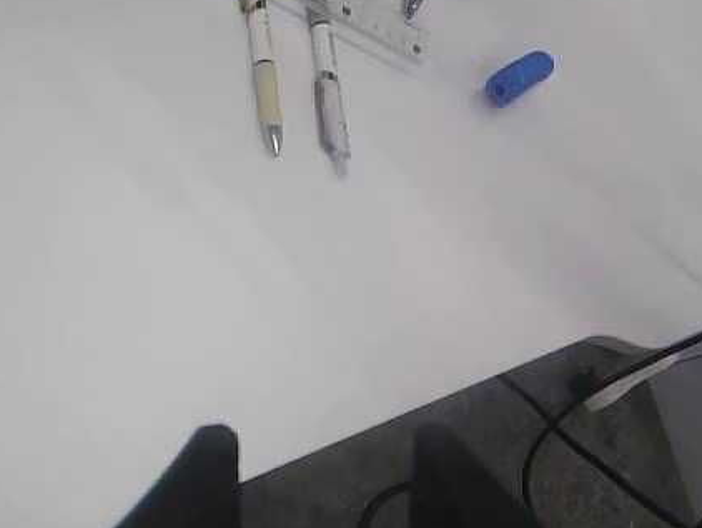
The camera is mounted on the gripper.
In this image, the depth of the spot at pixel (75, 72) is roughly 397 mm.
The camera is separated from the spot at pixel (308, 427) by 397 mm.
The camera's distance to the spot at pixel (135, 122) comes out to 404 mm.
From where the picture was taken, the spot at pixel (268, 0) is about 471 mm away.
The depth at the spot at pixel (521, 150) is 534 mm.
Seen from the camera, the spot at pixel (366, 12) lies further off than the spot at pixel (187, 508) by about 415 mm.
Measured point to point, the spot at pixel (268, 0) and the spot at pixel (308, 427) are 244 mm apart.
